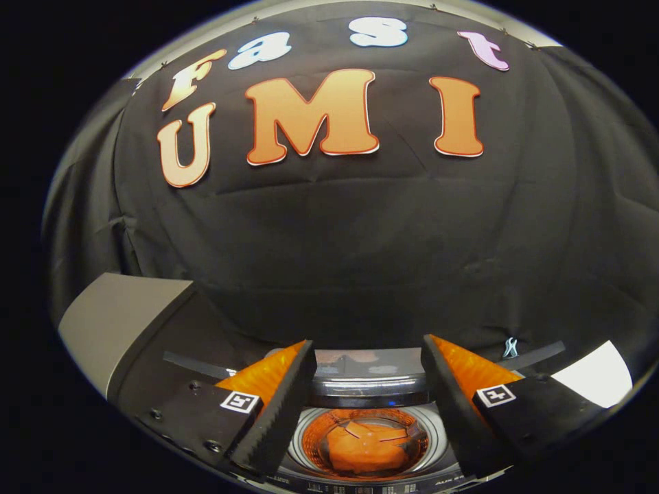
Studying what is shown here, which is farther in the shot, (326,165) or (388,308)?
(388,308)

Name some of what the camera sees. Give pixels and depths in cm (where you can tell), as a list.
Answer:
- washing machine [366,473]
- small pale clip [510,346]: 84.6 cm
- grey slanted panel [117,319]
- drum [315,449]

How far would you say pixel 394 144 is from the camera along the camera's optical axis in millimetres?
544

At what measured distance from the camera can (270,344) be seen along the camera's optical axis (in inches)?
39.68

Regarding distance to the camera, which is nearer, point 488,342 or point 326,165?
point 326,165

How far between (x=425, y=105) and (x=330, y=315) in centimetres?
92.6

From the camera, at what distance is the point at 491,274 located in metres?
0.708

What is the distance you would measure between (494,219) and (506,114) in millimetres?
461

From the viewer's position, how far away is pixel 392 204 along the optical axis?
2.060ft

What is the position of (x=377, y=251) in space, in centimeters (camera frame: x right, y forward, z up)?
(15.3, 70.4, -1.6)

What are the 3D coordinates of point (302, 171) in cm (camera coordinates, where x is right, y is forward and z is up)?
(-8.5, 60.5, 24.8)

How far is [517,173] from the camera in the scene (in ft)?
1.681

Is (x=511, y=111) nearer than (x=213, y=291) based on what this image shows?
Yes

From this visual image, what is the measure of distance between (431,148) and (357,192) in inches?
10.73

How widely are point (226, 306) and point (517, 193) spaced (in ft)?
4.288

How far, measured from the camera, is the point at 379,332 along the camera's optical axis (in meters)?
0.880

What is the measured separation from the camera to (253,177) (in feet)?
2.037

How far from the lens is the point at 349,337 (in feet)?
2.982
